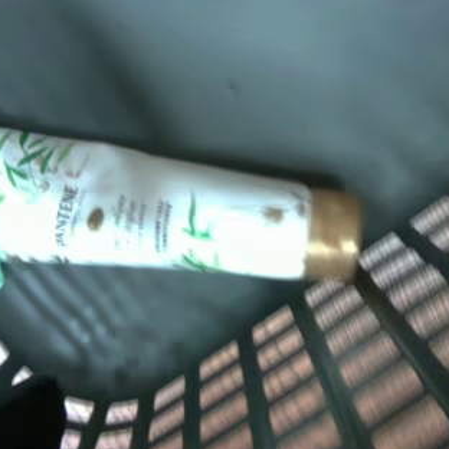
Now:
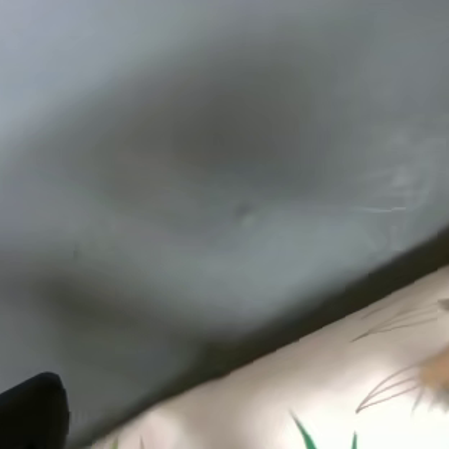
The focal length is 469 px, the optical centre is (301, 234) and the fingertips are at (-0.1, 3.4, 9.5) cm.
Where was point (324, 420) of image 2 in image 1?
[208, 203]
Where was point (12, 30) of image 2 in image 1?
out of view
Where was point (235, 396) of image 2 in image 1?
[163, 167]
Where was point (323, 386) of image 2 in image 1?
[217, 190]
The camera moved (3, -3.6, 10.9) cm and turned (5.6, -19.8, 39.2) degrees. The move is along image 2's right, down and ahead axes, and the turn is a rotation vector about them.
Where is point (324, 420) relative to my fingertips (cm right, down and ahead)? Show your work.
In image 1: (208, 203)
Lens distortion: small
Corrected for the turn = (208, 203) rotated by (-5.6, 19.8, -39.2) degrees = (376, 258)
Parallax in y = 258 - 420 = -162 px
Pixels from centre = 258 - 234 = 24 px
Depth = (focal length × move down - pixels from centre × move ahead) / parallax = (469 × (-3.6) - 24 × 10.9) / (-162) = (-1688.4 - 261.6) / (-162) = -1950 / (-162) = 12.0 cm
Right of the camera = (x - centre x) × depth / focal length = (324 - 301) × 12.0 / 469 = 0.6 cm
Down from the camera = (y - centre y) × depth / focal length = (420 - 234) × 12.0 / 469 = 4.8 cm
Offset = (right, down, depth) - fingertips = (0.6, 4.8, 12.0) - (-0.1, 3.4, 9.5) = (0.7, 1.4, 2.5) cm
Between the fingers? no
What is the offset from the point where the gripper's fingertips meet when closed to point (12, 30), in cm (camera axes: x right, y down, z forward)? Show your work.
In image 1: out of view, so can't triangulate
Depth by eye ≈ 15.1 cm
Right of the camera ≈ -9.4 cm
Down from the camera ≈ -6.7 cm
Offset = (right, down, depth) - fingertips = (-9.4, -6.7, 15.1) - (-0.1, 3.4, 9.5) = (-9.3, -10.1, 5.6) cm
Between the fingers? no
